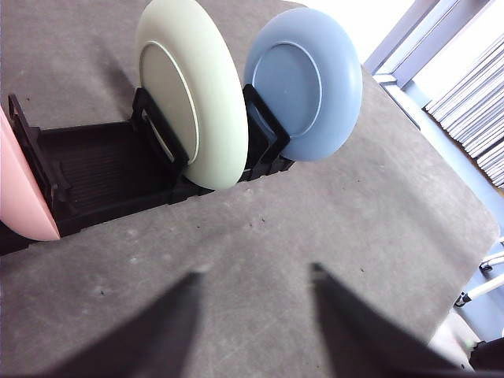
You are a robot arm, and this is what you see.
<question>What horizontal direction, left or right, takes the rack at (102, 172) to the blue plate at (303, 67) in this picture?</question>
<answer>Right</answer>
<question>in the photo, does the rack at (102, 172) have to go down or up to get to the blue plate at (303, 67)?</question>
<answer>Up</answer>
